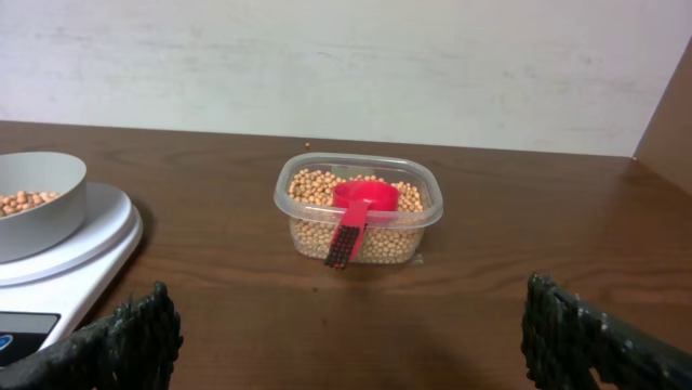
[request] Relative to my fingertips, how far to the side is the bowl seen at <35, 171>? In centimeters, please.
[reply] About 29.1 centimeters to the left, I think.
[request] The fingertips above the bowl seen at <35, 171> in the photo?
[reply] No.
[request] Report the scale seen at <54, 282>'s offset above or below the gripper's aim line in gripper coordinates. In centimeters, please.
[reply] Move 11.0 centimeters down.
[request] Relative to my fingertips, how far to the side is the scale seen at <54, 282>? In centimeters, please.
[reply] About 23.3 centimeters to the left, I think.
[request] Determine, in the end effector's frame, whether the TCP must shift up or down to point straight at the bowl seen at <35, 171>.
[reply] You'd move down.
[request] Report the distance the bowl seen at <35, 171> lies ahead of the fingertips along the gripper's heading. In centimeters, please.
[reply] Approximately 23.2 centimeters.
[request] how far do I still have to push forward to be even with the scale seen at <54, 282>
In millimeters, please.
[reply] Roughly 152 millimeters.
